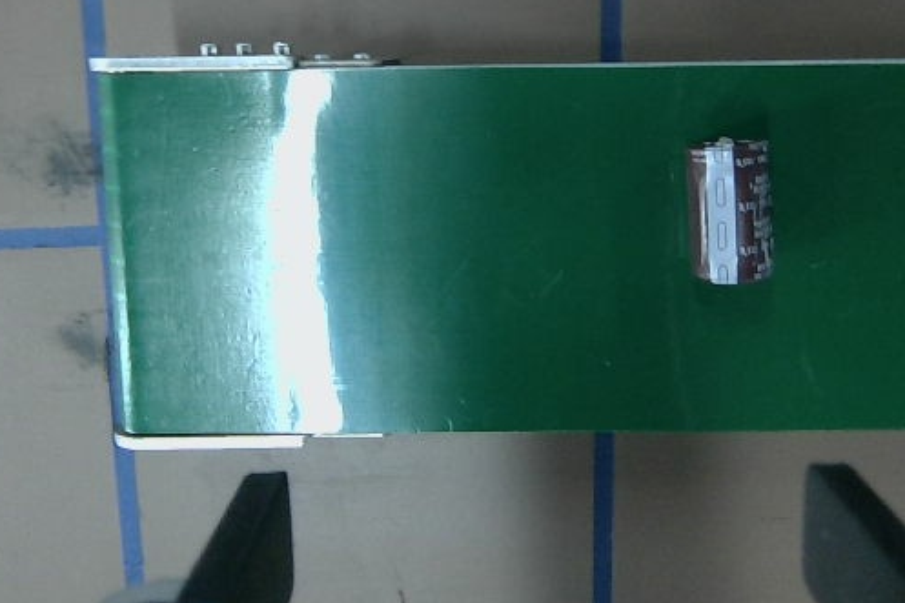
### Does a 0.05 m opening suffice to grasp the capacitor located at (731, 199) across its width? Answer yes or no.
yes

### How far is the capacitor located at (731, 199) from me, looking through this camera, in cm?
32.1 cm

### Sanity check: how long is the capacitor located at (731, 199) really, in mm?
55 mm

